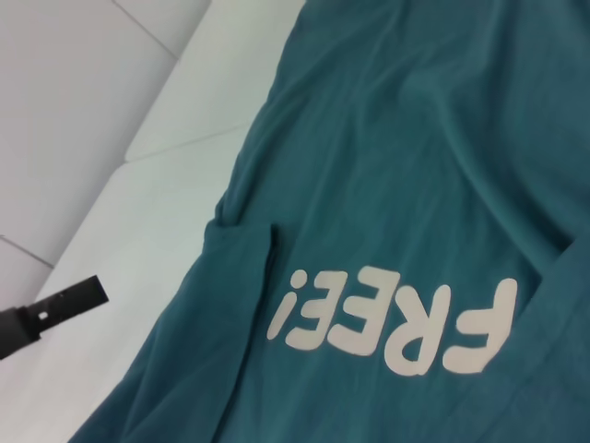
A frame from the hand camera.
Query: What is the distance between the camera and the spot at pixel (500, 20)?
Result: ~0.39 m
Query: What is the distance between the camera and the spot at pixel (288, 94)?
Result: ~0.54 m
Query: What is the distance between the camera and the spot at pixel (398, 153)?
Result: ~0.39 m
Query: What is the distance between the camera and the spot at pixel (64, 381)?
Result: ~0.55 m
